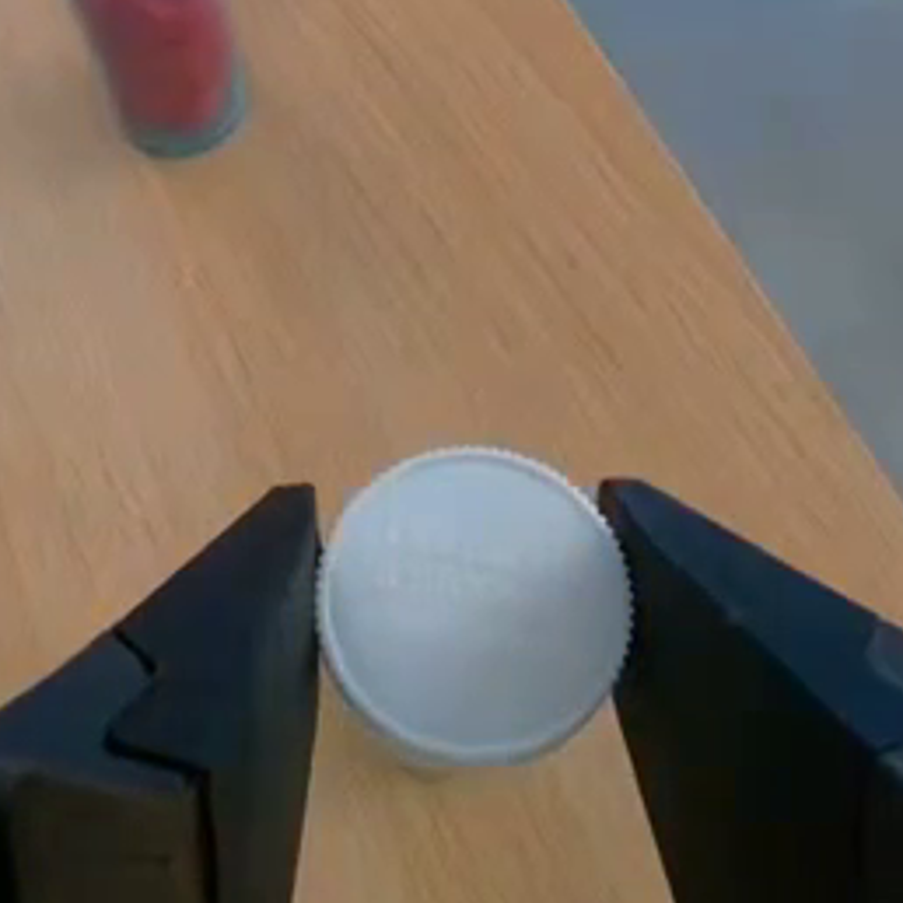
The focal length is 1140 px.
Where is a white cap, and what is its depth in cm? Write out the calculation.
Pixel: (470, 572)
Endpoints: (474, 449), (474, 764)
Apparent size = 764 - 449 = 315 px
True size ~ 2.5 cm
Depth = focal length * true size / apparent size = 1140 * 2.5 / 315 = 9.0 cm
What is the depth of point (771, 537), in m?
0.156
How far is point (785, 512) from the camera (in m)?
0.157
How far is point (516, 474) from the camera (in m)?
0.097
